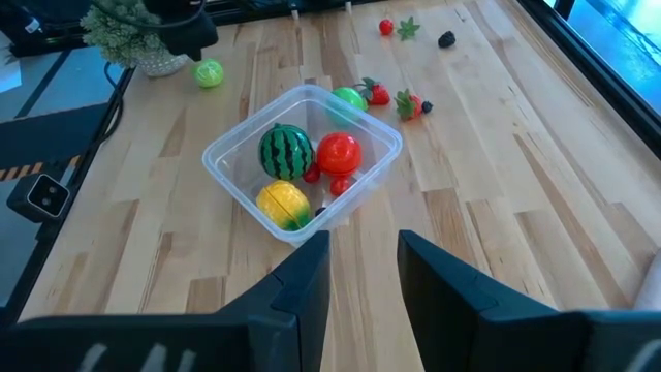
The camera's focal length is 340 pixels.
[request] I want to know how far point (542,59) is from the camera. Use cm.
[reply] 49.9 cm.
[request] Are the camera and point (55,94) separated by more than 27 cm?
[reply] Yep.
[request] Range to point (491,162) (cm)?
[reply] 39.3 cm.
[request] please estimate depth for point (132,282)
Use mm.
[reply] 358 mm.
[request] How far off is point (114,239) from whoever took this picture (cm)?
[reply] 39.0 cm.
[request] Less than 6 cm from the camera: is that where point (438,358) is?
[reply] Nope.
